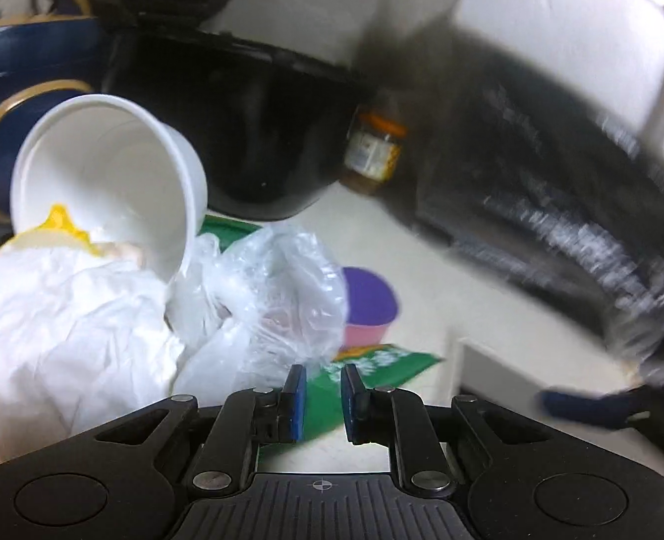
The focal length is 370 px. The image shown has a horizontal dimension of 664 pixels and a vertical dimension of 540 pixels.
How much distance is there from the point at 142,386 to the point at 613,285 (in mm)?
528

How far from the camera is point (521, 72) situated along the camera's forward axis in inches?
13.30

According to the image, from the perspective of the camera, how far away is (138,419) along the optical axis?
7.5cm

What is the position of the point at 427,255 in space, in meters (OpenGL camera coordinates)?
(0.123, 0.020, -0.456)

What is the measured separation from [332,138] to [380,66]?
0.936 ft

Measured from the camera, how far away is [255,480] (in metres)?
0.06

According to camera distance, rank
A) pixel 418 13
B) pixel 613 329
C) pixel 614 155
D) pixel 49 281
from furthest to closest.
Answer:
pixel 418 13, pixel 613 329, pixel 614 155, pixel 49 281

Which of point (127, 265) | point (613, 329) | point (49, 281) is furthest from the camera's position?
point (613, 329)

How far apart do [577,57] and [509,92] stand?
9.9 centimetres

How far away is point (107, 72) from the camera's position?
331mm

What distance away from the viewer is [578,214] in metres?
0.38

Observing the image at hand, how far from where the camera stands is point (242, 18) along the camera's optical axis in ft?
1.80

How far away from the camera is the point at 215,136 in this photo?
319 mm

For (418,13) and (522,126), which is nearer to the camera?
(522,126)

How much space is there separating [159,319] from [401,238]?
346 millimetres

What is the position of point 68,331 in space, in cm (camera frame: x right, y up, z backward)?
(-14.1, -3.2, -15.6)

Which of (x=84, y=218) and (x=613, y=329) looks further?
(x=613, y=329)

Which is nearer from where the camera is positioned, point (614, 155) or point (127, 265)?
point (127, 265)

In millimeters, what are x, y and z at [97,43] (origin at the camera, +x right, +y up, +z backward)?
(-206, 205, -228)

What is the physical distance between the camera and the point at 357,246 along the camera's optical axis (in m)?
0.41

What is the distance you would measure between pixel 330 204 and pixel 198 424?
41.8 centimetres

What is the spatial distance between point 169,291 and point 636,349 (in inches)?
24.26

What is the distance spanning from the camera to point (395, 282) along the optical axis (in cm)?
37.6
